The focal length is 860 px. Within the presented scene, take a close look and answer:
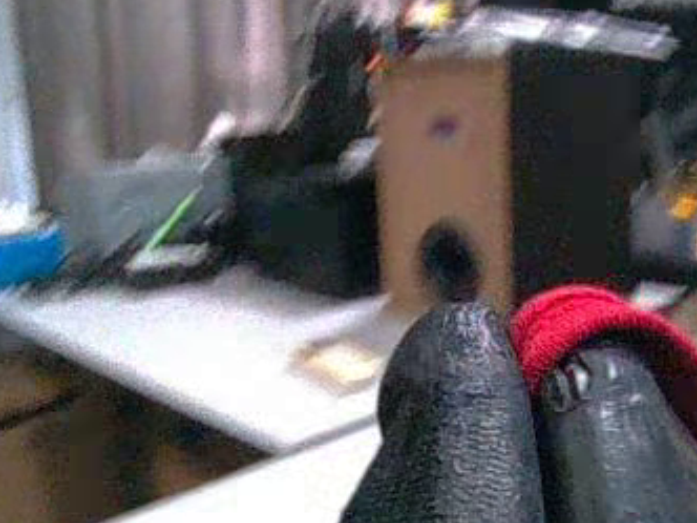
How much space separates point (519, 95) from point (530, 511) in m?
0.885

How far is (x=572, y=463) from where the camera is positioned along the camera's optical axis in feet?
0.225

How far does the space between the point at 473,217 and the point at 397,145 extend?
0.477 ft

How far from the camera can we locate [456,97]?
0.957 meters

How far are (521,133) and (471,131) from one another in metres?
0.060

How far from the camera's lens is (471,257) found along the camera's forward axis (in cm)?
98.2

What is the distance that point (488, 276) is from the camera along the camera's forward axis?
965 mm

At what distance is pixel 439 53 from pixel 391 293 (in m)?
0.311

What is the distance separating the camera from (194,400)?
865 mm

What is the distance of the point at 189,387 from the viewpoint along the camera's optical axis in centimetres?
89.5

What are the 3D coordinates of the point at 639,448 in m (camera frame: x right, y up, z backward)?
(0.024, -0.015, -0.066)

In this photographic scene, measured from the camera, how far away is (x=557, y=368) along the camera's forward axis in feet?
0.264

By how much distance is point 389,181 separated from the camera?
107.0 cm

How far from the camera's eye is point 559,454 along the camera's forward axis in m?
0.070

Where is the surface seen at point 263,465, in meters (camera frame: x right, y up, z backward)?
(-0.073, -0.178, -0.748)

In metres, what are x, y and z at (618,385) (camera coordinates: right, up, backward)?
(0.025, -0.011, -0.075)
